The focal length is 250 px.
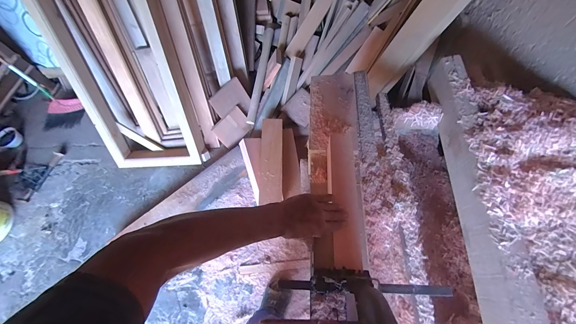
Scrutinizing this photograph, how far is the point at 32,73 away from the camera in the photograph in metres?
1.691

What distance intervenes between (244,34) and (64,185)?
1.370 metres

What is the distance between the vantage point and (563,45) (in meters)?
0.699

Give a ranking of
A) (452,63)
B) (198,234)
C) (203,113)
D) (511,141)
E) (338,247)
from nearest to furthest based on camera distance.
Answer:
1. (198,234)
2. (338,247)
3. (511,141)
4. (452,63)
5. (203,113)

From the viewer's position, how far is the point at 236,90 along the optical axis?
140.9cm

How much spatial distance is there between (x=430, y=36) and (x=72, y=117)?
2033 mm

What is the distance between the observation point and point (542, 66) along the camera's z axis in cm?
76.0

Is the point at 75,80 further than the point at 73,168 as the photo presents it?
No

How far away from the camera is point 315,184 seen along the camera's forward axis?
27.33 inches

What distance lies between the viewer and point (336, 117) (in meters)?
0.753

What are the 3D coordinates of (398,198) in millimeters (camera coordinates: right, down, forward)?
(306, 103, 698)

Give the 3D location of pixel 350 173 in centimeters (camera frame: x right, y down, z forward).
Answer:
(14.5, 2.6, 58.3)

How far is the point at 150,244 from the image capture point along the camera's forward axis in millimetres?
273

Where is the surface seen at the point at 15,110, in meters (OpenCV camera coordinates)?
(-1.754, -0.334, 1.615)

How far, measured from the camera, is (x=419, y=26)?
3.080 feet

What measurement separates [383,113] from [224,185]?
0.896 metres

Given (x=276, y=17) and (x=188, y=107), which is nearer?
(x=188, y=107)

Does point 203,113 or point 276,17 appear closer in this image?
point 203,113

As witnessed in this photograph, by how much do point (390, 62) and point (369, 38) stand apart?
0.317 m

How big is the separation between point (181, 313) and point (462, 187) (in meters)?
1.252

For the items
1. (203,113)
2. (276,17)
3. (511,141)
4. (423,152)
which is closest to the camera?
(511,141)

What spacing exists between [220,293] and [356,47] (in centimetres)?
141.2

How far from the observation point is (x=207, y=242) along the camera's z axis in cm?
32.7
